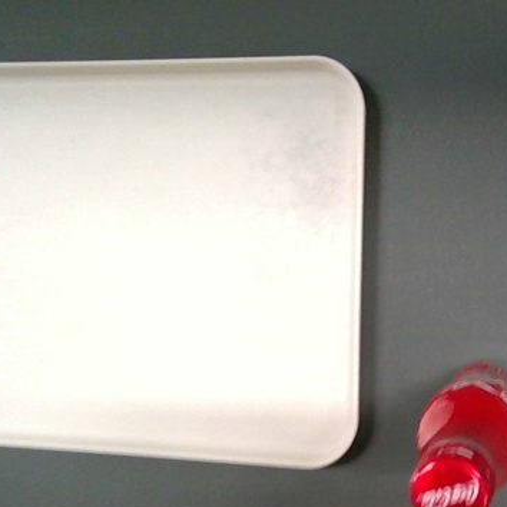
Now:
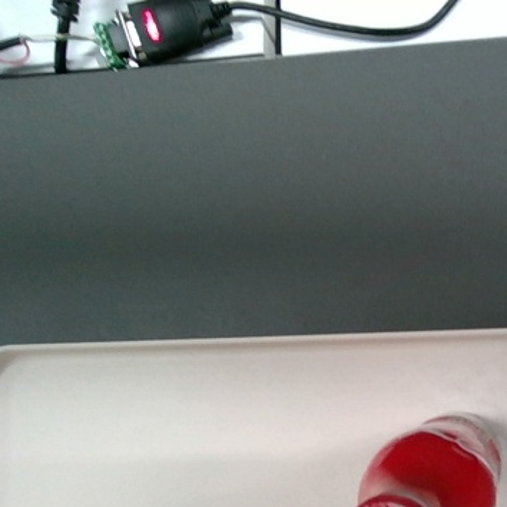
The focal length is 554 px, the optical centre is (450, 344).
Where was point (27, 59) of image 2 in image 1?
out of view
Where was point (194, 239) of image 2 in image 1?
out of view
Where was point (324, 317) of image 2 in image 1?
[153, 47]
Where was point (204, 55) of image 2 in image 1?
out of view
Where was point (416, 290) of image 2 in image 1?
[232, 23]
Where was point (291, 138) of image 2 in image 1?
out of view
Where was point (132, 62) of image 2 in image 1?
out of view
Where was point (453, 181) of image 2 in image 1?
out of view
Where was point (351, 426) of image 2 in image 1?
[175, 146]
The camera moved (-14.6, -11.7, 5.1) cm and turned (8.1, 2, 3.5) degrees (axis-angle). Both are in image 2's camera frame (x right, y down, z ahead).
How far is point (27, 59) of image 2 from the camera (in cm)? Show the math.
Same point in image 1: out of view, so can't triangulate
Depth by eye ~ 34.9 cm
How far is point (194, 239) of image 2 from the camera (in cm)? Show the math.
Same point in image 1: out of view, so can't triangulate
Depth by eye ~ 33.8 cm
